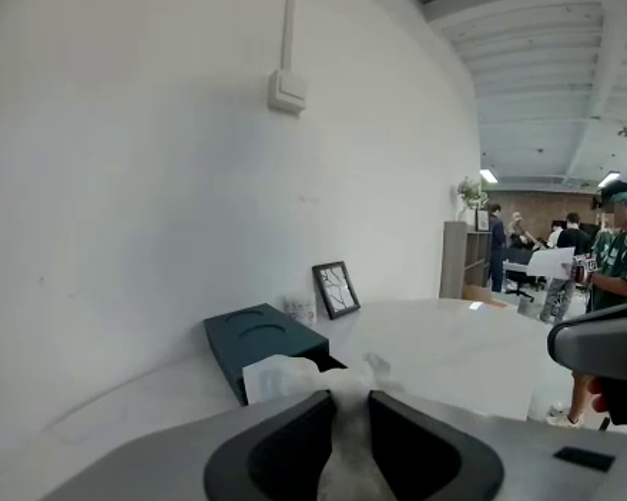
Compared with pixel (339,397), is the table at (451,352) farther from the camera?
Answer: Yes
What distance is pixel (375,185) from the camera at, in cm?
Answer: 72.2 cm
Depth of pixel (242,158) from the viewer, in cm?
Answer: 46.2 cm
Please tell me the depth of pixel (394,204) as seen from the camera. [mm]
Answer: 793 mm
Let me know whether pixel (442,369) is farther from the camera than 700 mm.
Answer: No
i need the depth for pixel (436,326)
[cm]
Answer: 45.4 cm
